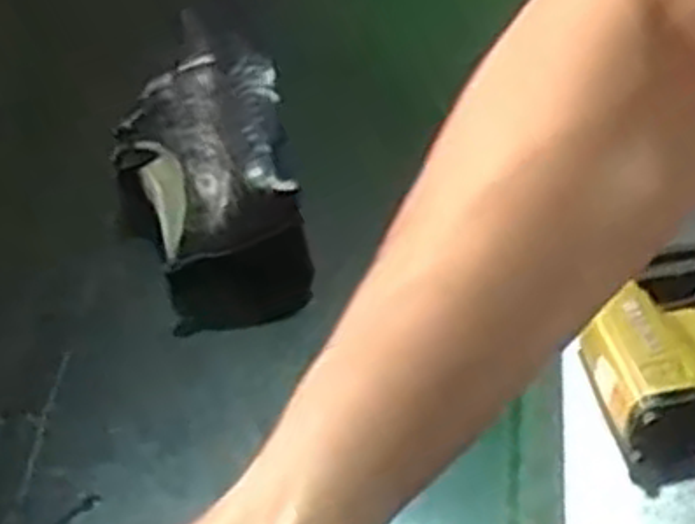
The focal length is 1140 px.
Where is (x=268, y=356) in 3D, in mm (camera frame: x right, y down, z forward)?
(-50, 60, 723)

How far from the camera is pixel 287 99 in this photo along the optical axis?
1.029 m

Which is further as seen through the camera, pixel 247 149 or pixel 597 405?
pixel 247 149

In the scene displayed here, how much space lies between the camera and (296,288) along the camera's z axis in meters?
0.753

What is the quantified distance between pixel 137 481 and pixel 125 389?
65mm

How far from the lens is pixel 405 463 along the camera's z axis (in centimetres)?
36.6

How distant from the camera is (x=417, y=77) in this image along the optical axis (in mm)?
1131

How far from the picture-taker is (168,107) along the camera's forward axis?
0.787 metres

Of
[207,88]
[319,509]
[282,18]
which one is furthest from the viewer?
[282,18]

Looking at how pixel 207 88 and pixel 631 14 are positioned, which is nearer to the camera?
pixel 631 14

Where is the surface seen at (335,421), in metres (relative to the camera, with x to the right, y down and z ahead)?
(-0.004, 0.049, 0.350)

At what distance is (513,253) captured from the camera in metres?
0.371

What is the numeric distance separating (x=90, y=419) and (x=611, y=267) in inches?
15.88

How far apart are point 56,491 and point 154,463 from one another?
0.194 ft

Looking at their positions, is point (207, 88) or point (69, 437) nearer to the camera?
point (69, 437)

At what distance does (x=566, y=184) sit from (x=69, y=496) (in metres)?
0.400

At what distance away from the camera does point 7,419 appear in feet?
2.258

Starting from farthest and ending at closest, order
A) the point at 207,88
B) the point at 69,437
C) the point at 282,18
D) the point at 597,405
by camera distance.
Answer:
the point at 282,18
the point at 207,88
the point at 69,437
the point at 597,405

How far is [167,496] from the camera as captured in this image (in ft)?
2.165

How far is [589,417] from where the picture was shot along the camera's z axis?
0.621 m

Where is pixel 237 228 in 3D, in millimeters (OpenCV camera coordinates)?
(-70, -21, 722)

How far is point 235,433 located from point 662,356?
25.4cm

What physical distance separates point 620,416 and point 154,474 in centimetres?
27.1
